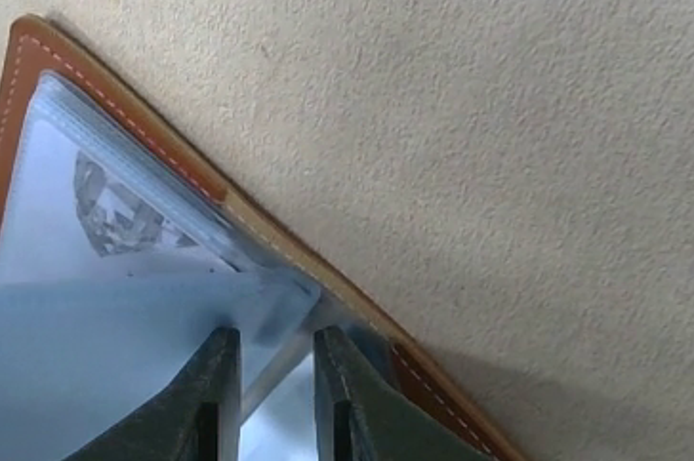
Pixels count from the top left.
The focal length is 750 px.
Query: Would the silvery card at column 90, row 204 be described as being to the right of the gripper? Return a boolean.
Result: False
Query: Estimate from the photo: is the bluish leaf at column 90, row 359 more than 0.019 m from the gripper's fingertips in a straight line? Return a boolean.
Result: True
